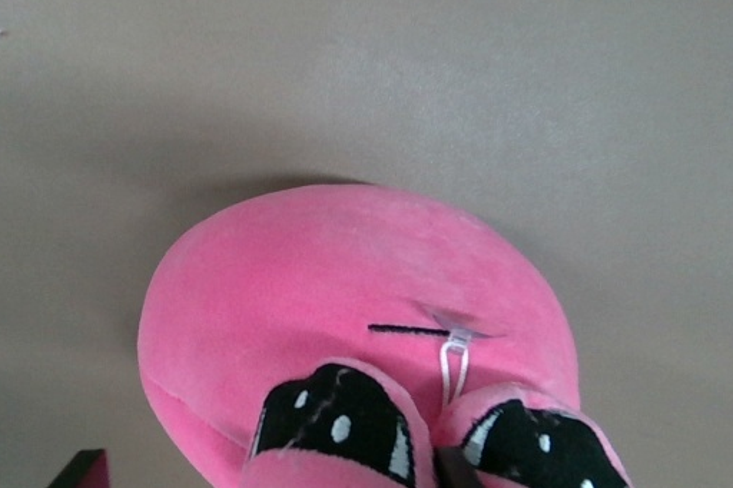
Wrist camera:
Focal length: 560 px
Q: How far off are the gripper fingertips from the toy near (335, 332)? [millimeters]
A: About 47 millimeters.
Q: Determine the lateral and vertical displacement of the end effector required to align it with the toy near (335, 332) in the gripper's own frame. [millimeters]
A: 20 millimeters right, 31 millimeters up.
